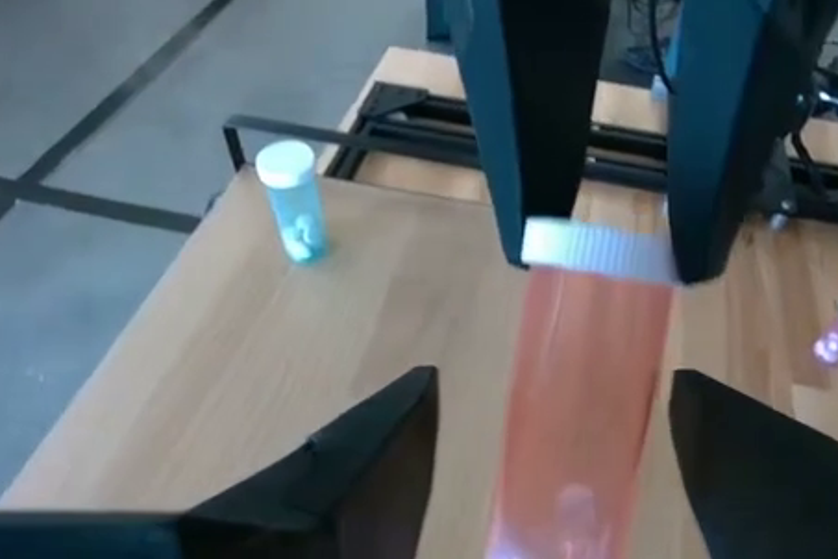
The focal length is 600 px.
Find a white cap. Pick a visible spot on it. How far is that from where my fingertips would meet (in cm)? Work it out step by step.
Where the fingertips would meet: pixel (566, 398), depth ~ 11.0 cm
White cap: pixel (287, 156), depth ~ 28.4 cm
Ahead = object depth - fingertip depth = 28.4 - 11.0 = 17.4 cm
Right of the fingertips ~ -11.6 cm
Down from the fingertips ~ -8.4 cm
Straight-line distance = sqrt(ahead**2 + right**2 + down**2) = sqrt(17.4**2 + (-11.6)**2 + (-8.4)**2) = 22.5 cm
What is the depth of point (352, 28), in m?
2.394
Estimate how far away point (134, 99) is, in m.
2.012
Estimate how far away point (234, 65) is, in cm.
217.5
